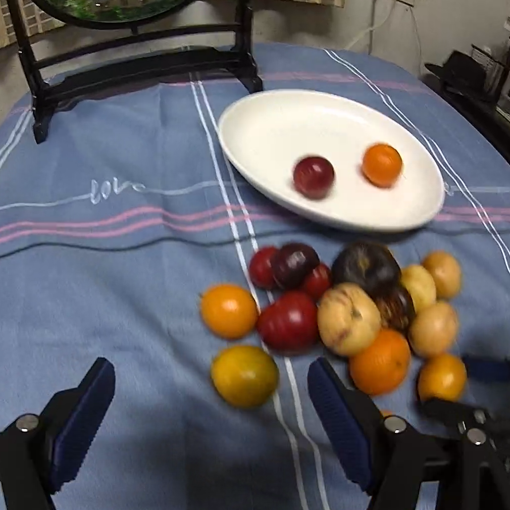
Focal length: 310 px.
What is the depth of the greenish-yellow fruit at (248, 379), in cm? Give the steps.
Actual size ~ 4.0 cm
Edges: (220, 351), (268, 399)
Size in pixels = sqrt((268 - 220)**2 + (399 - 351)**2) = 68 px
Depth = focal length * actual size / size in pixels = 310 * 4.0 / 68 = 18.2 cm
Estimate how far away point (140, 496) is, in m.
0.151
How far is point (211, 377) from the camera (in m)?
0.179
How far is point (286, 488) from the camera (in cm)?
15.2
